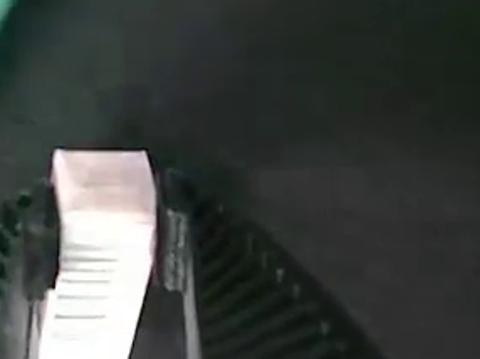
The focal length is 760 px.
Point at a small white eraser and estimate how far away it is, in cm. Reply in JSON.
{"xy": [106, 190], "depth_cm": 12.4}
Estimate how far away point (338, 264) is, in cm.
15.1
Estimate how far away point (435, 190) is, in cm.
13.8
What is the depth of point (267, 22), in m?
0.12
